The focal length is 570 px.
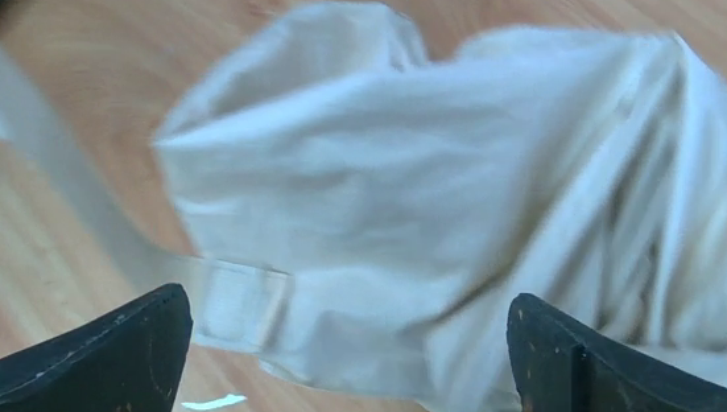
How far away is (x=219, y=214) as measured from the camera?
184mm

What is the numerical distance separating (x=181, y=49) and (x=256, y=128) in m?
0.20

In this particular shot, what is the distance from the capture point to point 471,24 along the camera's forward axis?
0.30 meters

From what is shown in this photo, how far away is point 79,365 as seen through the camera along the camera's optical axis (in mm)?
94

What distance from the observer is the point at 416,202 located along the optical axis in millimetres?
170

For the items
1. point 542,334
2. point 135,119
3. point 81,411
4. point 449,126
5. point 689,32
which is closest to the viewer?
point 81,411

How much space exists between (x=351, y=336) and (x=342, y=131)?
0.07 meters

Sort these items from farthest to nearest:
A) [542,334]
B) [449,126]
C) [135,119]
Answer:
[135,119]
[449,126]
[542,334]

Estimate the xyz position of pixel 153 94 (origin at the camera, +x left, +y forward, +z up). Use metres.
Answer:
(0.119, 0.325, 0.063)

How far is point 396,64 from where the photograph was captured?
24.5 centimetres

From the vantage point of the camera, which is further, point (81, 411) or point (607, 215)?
point (607, 215)

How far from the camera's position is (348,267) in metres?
0.19

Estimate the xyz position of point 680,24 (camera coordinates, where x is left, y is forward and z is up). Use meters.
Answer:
(-0.156, 0.278, 0.089)

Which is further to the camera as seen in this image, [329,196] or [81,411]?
[329,196]

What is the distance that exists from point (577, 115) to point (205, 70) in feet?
0.71

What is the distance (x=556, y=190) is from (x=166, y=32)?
0.25m

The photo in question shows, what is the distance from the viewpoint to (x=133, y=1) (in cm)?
34.1

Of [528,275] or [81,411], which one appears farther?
[528,275]

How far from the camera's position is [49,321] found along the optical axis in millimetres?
307

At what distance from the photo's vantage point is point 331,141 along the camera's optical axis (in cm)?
15.8

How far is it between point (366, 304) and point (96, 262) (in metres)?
0.19

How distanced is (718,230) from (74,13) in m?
0.36

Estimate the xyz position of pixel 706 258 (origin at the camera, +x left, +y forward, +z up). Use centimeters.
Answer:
(-10.5, 17.1, -1.6)
